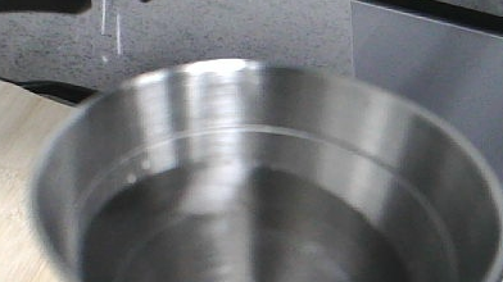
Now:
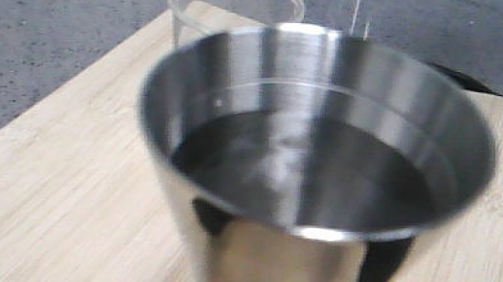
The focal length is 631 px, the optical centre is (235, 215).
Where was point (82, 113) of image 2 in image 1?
out of view
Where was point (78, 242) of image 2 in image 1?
out of view
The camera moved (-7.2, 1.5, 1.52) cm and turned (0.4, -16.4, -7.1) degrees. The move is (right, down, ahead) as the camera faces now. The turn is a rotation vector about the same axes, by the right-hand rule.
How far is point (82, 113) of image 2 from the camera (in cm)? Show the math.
Same point in image 1: out of view, so can't triangulate
Depth by eye ≈ 26.8 cm
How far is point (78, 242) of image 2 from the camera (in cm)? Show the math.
Same point in image 1: out of view, so can't triangulate
Depth by eye ≈ 21.4 cm
